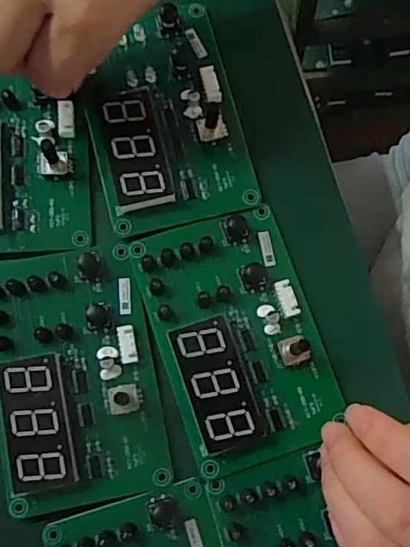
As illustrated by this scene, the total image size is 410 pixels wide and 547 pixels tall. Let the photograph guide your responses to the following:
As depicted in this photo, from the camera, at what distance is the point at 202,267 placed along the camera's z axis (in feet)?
0.896

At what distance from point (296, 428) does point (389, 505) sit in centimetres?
7.1

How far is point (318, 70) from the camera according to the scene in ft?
2.679

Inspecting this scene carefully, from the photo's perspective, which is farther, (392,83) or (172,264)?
(392,83)

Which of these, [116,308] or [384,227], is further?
[384,227]

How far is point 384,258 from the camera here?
0.439 m

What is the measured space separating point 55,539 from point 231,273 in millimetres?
149

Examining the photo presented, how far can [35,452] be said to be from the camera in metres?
0.241

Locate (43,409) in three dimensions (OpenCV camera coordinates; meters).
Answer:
(-0.074, 0.063, 0.246)

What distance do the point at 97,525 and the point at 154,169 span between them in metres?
0.172

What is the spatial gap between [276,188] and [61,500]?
0.659 feet

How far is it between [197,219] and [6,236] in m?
0.096

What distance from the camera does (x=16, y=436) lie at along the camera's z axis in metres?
0.242

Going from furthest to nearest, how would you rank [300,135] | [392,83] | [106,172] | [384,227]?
[392,83]
[384,227]
[300,135]
[106,172]

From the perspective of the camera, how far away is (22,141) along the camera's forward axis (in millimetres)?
289

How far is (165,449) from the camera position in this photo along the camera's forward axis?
254 mm

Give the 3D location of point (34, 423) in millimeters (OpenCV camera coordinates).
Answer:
(-78, 69, 245)

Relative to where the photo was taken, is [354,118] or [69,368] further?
[354,118]

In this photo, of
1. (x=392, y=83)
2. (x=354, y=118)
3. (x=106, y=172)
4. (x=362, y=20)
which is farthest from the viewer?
(x=354, y=118)

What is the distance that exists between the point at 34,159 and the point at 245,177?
0.358 ft

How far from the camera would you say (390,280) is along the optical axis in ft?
1.385

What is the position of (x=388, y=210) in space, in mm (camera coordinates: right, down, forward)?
(150, -51, 448)

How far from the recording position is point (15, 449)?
9.48 inches
